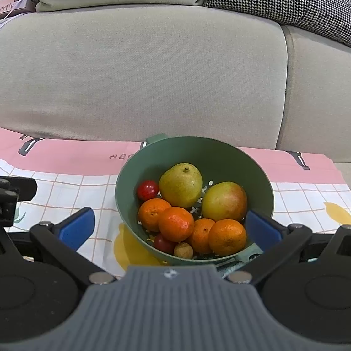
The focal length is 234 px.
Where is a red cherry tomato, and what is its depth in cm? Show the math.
Pixel: (147, 190)
Endpoints: (136, 193), (158, 187)
Apparent size = sqrt((158 - 136)^2 + (193 - 187)^2) = 23 px
Actual size: about 3.2 cm
Distance from the camera = focal length * actual size / apparent size = 234 * 3.2 / 23 = 32.6 cm
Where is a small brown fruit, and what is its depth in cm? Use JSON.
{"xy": [183, 250], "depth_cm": 25.9}
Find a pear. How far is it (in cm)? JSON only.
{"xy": [181, 185], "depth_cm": 29.7}
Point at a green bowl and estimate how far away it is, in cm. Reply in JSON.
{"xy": [238, 159], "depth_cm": 31.9}
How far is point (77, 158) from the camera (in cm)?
39.6
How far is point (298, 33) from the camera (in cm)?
42.3
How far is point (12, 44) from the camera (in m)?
0.40
